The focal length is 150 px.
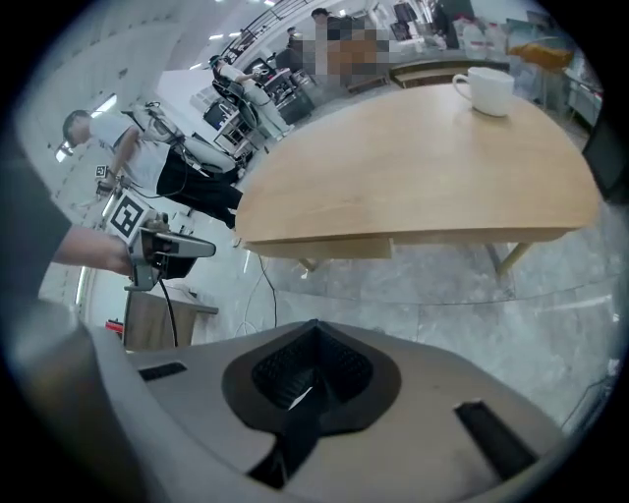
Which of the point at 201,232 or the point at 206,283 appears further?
the point at 201,232

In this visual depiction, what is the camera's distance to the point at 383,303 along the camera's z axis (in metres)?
0.56

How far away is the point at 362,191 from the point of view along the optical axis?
254mm

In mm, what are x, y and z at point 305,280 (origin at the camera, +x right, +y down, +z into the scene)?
(-58, 199, 809)

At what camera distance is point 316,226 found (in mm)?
281

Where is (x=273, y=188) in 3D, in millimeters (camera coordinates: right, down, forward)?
(-130, -177, 433)

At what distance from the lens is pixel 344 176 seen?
290mm

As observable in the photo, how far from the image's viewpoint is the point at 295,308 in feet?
2.56

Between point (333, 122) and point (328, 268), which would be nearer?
point (333, 122)

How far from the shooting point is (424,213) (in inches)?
7.18

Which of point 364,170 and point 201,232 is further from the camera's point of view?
point 201,232

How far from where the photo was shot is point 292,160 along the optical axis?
44.0cm

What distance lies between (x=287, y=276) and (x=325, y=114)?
214.8cm

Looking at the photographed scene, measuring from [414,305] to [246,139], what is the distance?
3.79m

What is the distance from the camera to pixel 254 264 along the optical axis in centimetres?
114.1

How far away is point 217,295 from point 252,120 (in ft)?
7.47

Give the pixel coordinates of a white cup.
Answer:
(488, 89)

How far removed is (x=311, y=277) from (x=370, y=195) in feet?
2.06
